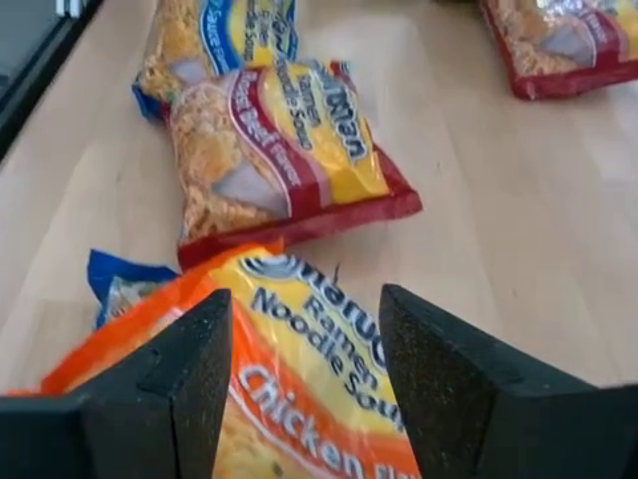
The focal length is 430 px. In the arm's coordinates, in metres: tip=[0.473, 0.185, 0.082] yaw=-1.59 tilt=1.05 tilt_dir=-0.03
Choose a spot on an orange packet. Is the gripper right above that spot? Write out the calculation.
Orange packet: pixel (277, 379)
Spot straight below the gripper: (297, 355)
Error right in the image: about -0.006 m
Error up in the image: about -0.008 m
Image right, in the arm's axes = (cos(yaw), sin(yaw)) = (cos(-1.59), sin(-1.59)) = (-0.019, -1.000)
Image up, in the arm's axes = (-sin(yaw), cos(yaw)) = (1.000, -0.019)
Move = error right * image right + error up * image up = -0.006 * (-0.019, -1.000) + (-0.008) * (1.000, -0.019) = (-0.008, 0.006) m
Target = tip + move = (0.473, 0.185) + (-0.008, 0.006) = (0.465, 0.191) m
Length of the move = sqrt((-0.008)^2 + 0.006^2) = 0.010 m
Lined up (within 0.02 m)? 0.010 < 0.02, so yes
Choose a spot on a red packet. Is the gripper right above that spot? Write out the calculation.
Red packet: pixel (283, 160)
Spot straight below the gripper: (297, 355)
Error right in the image: about -0.001 m
Error up in the image: about 0.090 m
Image right, in the arm's axes = (cos(yaw), sin(yaw)) = (cos(-1.59), sin(-1.59)) = (-0.019, -1.000)
Image up, in the arm's axes = (-sin(yaw), cos(yaw)) = (1.000, -0.019)
Move = error right * image right + error up * image up = -0.001 * (-0.019, -1.000) + 0.090 * (1.000, -0.019) = (0.090, -0.001) m
Target = tip + move = (0.473, 0.185) + (0.090, -0.001) = (0.563, 0.184) m
Length of the move = sqrt(0.090^2 + (-0.001)^2) = 0.090 m
Lined up (within 0.02 m)? 0.090 >= 0.02, so no
